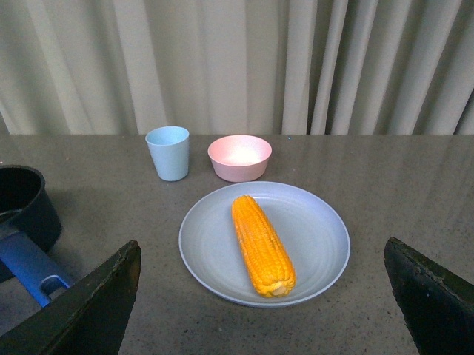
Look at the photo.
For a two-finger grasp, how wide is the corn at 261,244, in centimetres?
about 4.9 centimetres

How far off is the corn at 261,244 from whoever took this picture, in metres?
about 0.359 metres

